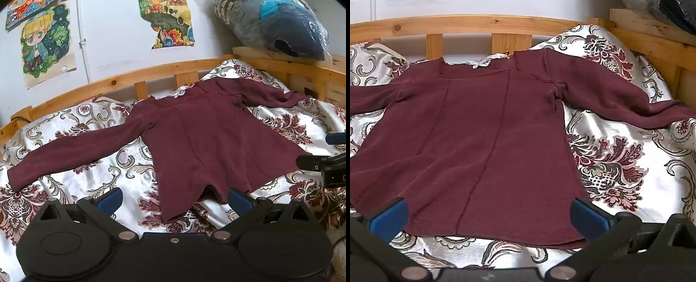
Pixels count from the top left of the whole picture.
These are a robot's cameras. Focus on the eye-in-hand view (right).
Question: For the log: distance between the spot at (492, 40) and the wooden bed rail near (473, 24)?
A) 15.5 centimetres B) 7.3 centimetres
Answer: B

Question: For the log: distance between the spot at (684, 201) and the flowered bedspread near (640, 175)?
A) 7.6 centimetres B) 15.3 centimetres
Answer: A

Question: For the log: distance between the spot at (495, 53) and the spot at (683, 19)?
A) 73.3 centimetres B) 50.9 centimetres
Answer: B

